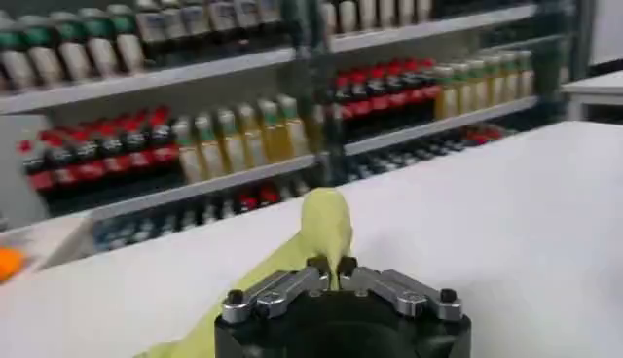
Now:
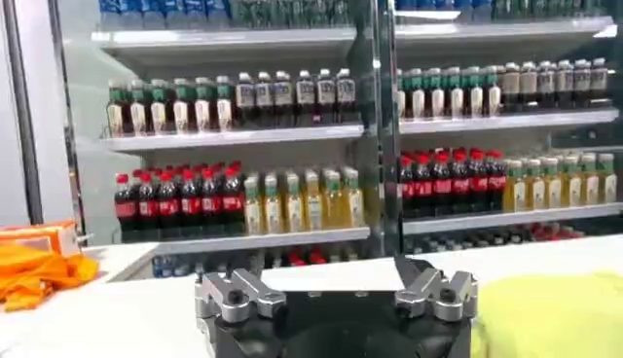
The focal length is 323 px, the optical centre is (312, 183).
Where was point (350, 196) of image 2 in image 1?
[290, 125]
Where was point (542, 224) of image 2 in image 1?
[471, 125]
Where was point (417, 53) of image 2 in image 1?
out of view
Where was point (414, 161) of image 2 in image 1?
[349, 81]
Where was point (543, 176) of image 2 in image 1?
[470, 80]
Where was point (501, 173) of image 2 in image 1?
[432, 82]
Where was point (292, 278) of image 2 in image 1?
[242, 226]
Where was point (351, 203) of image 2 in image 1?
[292, 133]
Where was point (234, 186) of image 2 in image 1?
[163, 134]
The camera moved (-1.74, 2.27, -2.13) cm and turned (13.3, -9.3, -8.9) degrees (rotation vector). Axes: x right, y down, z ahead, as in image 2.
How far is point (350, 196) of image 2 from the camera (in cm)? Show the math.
Match in image 1: (290, 125)
Lens distortion: small
Corrected for the turn = (290, 125) rotated by (-13.3, 9.3, 8.9) degrees = (346, 202)
Shift in y = 202 - 196 = 6 px, too small to triangulate
Depth ~ 115.4 cm
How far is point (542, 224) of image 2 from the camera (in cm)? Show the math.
Match in image 1: (471, 125)
Lens distortion: small
Corrected for the turn = (471, 125) rotated by (-13.3, 9.3, 8.9) degrees = (543, 230)
Shift in y = 230 - 224 = 6 px, too small to triangulate
Depth ~ 138.0 cm
